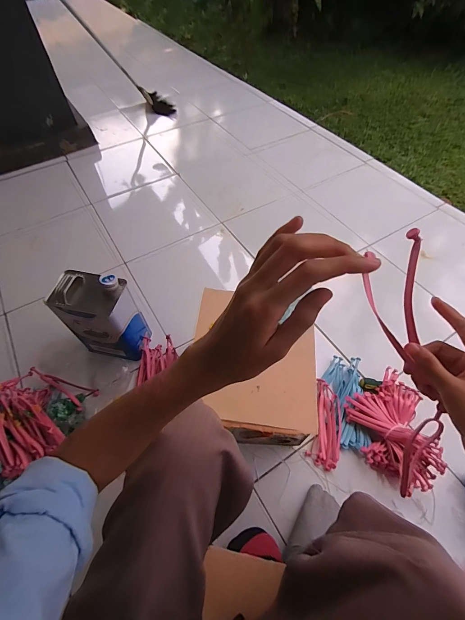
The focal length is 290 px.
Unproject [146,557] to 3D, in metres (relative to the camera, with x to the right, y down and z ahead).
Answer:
(-0.093, 0.269, 0.317)

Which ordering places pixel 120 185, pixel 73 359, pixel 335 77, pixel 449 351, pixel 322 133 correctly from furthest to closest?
pixel 335 77
pixel 120 185
pixel 322 133
pixel 73 359
pixel 449 351

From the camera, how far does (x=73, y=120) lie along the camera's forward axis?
4.275ft

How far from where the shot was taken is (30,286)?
112.5 centimetres

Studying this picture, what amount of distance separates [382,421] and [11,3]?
67.99 inches

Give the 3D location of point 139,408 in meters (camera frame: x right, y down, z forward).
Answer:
(-0.088, 0.093, 0.275)

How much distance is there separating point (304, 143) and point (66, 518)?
5.222 feet

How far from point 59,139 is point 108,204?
0.376 m

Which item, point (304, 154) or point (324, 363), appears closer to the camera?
point (324, 363)

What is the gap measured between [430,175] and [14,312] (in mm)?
2085

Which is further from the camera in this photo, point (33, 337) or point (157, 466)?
point (33, 337)

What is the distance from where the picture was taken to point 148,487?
12.99 inches

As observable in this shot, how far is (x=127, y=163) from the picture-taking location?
63.10 inches

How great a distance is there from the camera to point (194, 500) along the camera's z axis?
336mm

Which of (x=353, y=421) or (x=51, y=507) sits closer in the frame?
(x=51, y=507)

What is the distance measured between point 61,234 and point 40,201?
32.1 cm

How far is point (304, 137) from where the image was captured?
1.435 m

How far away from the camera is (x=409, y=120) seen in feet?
6.248

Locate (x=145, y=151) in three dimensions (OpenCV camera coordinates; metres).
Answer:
(-0.505, -0.923, 1.698)

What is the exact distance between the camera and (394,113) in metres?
1.941

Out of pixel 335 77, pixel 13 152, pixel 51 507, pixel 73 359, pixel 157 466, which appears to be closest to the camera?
pixel 51 507

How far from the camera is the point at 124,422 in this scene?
0.905 ft

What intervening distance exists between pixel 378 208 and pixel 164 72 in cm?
166.0
